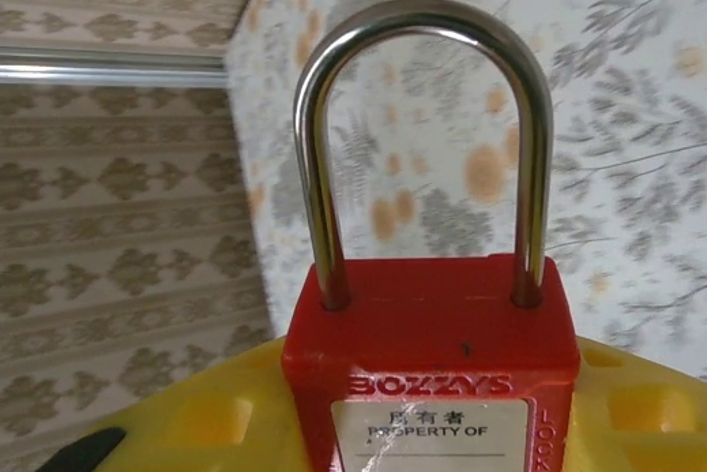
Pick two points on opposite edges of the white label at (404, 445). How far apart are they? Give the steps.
Actual size ≈ 2.7 cm
Edge pixels: (339, 445), (525, 445)
Size in pixels = 525 - 339 = 186 px
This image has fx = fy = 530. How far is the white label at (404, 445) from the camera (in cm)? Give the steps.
Distance from the camera = focal length * actual size / size in pixels = 530 * 2.7 / 186 = 7.7 cm
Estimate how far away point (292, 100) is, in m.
0.646
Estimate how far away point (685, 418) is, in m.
0.068
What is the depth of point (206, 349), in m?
0.767
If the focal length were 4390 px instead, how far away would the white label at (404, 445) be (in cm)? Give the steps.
Distance from the camera = focal length * actual size / size in pixels = 4390 * 2.7 / 186 = 63.7 cm
